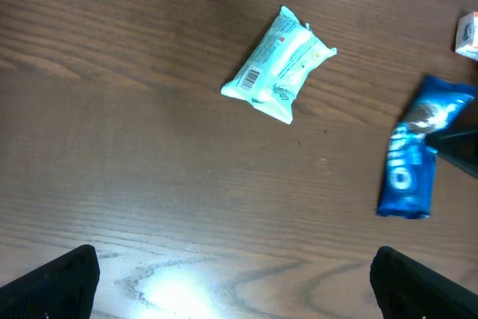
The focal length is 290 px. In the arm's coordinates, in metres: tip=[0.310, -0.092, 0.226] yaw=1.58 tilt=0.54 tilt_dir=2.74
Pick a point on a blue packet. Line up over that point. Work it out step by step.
Blue packet: pixel (444, 97)
Where the gripper would land: (183, 196)
Offset right in the picture ≈ 0.337 m
Offset up in the picture ≈ 0.129 m
Picture right, in the arm's axes = (cos(yaw), sin(yaw)) = (cos(1.58), sin(1.58)) = (-0.009, 1.000)
Picture up, in the arm's axes = (-sin(yaw), cos(yaw)) = (-1.000, -0.009)
Move = offset right × picture right + offset up × picture up = 0.337 × (-0.009, 1.000) + 0.129 × (-1.000, -0.009) = (-0.132, 0.336) m
New position = tip + move = (0.310, -0.092) + (-0.132, 0.336) = (0.178, 0.244) m
Length of the move = √((-0.132)² + 0.336²) = 0.361 m
Lined up already (within 0.02 m)? 0.361 ≥ 0.02, so no
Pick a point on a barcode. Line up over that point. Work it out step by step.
Barcode: pixel (247, 83)
Where the gripper would land: (183, 196)
Offset right in the picture ≈ 0.063 m
Offset up in the picture ≈ 0.122 m
Picture right, in the arm's axes = (cos(yaw), sin(yaw)) = (cos(1.58), sin(1.58)) = (-0.009, 1.000)
Picture up, in the arm's axes = (-sin(yaw), cos(yaw)) = (-1.000, -0.009)
Move = offset right × picture right + offset up × picture up = 0.063 × (-0.009, 1.000) + 0.122 × (-1.000, -0.009) = (-0.123, 0.062) m
New position = tip + move = (0.310, -0.092) + (-0.123, 0.062) = (0.187, -0.030) m
Length of the move = √((-0.123)² + 0.062²) = 0.138 m
Lined up already (within 0.02 m)? 0.138 ≥ 0.02, so no
